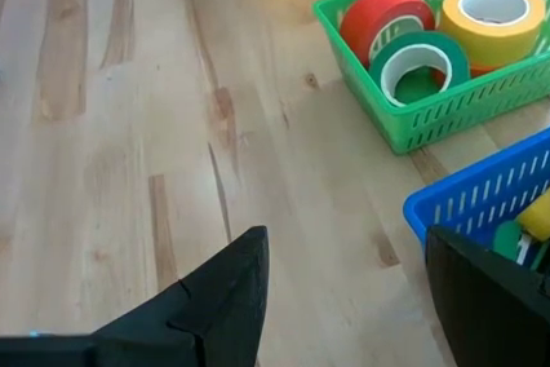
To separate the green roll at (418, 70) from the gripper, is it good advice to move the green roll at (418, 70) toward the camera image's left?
No.
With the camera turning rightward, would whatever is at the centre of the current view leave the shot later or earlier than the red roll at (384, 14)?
Earlier.
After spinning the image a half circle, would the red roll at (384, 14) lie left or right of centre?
Left.
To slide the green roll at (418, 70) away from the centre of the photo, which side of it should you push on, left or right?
Left.
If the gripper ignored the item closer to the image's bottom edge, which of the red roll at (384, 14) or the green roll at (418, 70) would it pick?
The red roll.
